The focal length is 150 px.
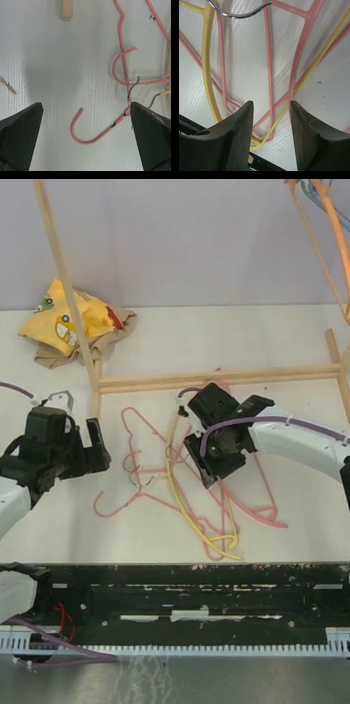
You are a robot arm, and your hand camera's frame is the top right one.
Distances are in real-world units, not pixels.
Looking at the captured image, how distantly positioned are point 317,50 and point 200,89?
16.3 centimetres

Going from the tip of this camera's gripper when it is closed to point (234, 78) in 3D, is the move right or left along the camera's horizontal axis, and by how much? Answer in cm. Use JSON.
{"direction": "left", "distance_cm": 4.4}

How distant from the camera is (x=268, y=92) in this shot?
0.201m

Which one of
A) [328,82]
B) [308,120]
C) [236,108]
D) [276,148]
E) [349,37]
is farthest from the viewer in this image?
[276,148]

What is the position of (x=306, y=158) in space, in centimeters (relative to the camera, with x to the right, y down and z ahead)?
(2.1, 3.6, 7.5)

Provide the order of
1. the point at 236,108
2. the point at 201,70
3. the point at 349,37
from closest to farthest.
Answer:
1. the point at 349,37
2. the point at 201,70
3. the point at 236,108

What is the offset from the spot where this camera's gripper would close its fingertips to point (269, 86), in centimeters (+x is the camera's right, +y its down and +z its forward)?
(-0.1, -1.7, 4.3)

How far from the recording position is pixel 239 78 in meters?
0.197

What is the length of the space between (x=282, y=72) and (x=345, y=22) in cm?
8.0

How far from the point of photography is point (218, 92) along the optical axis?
0.706ft

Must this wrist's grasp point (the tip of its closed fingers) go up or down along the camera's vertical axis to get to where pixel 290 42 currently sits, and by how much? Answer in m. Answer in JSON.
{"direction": "up", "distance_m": 0.062}

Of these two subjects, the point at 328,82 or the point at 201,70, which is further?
the point at 201,70

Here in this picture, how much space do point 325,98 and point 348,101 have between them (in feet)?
0.092

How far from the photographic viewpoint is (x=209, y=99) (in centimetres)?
19.3

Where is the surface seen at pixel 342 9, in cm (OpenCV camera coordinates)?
(7.0, -6.8, 13.3)

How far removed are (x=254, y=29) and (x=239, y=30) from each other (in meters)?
0.017

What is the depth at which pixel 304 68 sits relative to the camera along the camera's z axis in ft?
0.565

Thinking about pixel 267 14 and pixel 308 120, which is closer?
pixel 308 120

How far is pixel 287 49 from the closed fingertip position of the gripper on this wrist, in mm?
60

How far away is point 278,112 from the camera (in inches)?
8.47

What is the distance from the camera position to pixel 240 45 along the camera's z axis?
17.3cm

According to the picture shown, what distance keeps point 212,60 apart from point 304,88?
0.117 m

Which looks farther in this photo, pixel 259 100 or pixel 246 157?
pixel 259 100

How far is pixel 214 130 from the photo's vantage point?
79 millimetres

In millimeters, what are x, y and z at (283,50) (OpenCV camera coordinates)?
(20, -38, 166)

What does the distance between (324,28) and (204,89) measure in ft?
0.562

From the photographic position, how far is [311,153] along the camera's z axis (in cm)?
6.4
